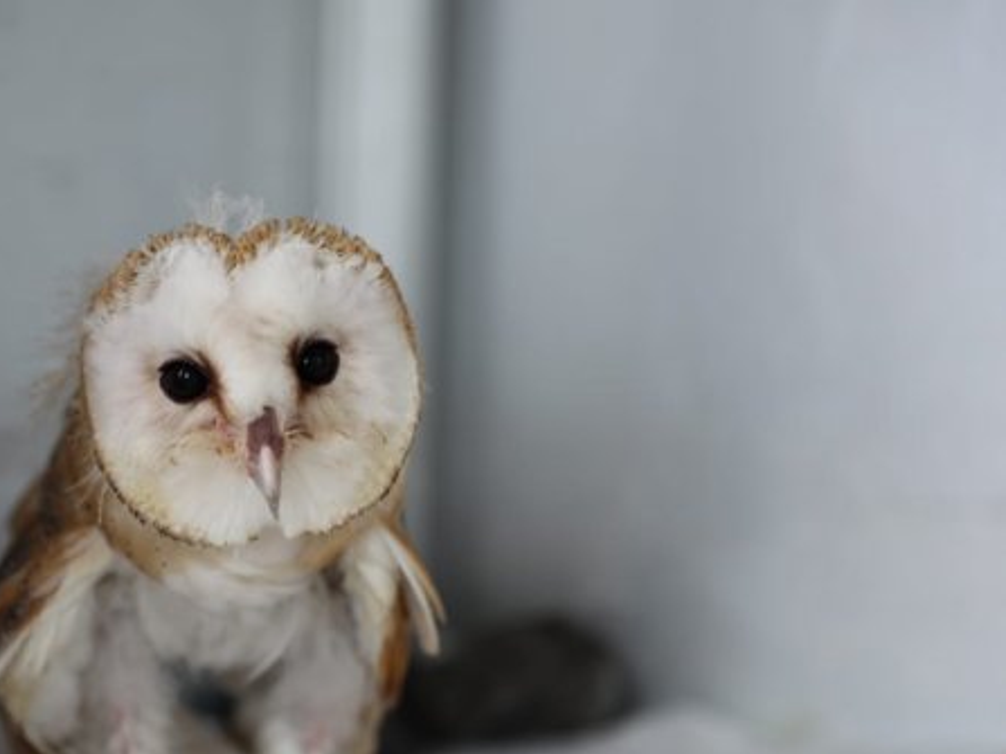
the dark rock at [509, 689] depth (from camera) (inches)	39.3
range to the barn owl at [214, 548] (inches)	27.8
